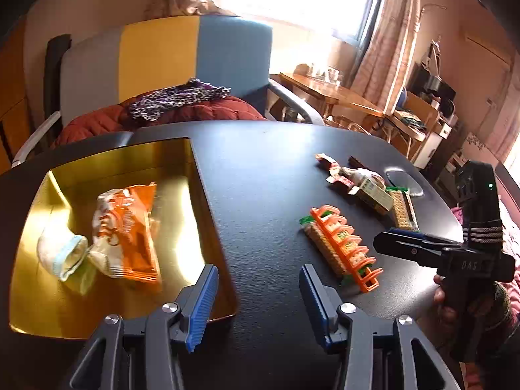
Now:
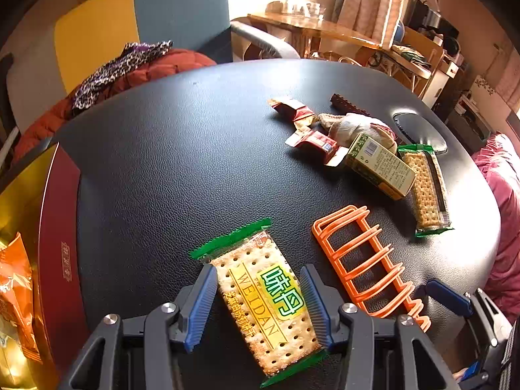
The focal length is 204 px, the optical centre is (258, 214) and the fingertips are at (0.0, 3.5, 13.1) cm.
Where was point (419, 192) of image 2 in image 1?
[397, 211]
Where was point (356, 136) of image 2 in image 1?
[364, 180]
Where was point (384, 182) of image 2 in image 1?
[377, 203]
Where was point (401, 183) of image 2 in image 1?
[386, 204]
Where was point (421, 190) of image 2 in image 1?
[398, 210]
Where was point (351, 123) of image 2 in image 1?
[360, 173]
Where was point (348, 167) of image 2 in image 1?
[358, 197]
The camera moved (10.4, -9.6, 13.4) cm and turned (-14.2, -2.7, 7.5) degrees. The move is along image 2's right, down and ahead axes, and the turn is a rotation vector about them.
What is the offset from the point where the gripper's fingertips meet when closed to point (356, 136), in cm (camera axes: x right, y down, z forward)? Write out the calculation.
Match in image 1: (364, 180)
Lens distortion: noticeable, but triangulation still works here
Without the rotation = (364, 180) rotated by (14.2, 2.7, -7.5) degrees = (377, 107)
Shift in y = 107 − 136 = -29 px
Pixels from centre = 107 − 214 = -107 px
Depth = (focal length × move down − pixels from centre × move ahead) ÷ shift = (204 × (-9.6) − (-107) × 13.4) ÷ (-29) = (-1958.4 − (-1433.8)) ÷ (-29) = -524.6 ÷ (-29) = 18.1 cm
Right of the camera ≈ 10.1 cm
Down from the camera ≈ -8.1 cm
Offset = (right, down, depth) − fingertips = (10.1, -8.1, 18.1) − (0.0, 3.5, 13.1) = (10.1, -11.6, 5.0) cm
Would the fingertips close on that exact spot? no
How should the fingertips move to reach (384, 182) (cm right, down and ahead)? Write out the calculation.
Match in image 1: (377, 203)
Lens distortion: noticeable, but triangulation still works here
Without the rotation = (377, 203) rotated by (14.2, 2.7, -7.5) degrees = (391, 132)
Shift in y = 132 − 182 = -50 px
Pixels from centre = 132 − 214 = -82 px
Depth = (focal length × move down − pixels from centre × move ahead) ÷ shift = (204 × (-9.6) − (-82) × 13.4) ÷ (-50) = (-1958.4 − (-1098.8)) ÷ (-50) = -859.6 ÷ (-50) = 17.2 cm
Right of the camera ≈ 12.5 cm
Down from the camera ≈ -3.2 cm
Offset = (right, down, depth) − fingertips = (12.5, -3.2, 17.2) − (0.0, 3.5, 13.1) = (12.5, -6.7, 4.1) cm
Would the fingertips close on that exact spot? no
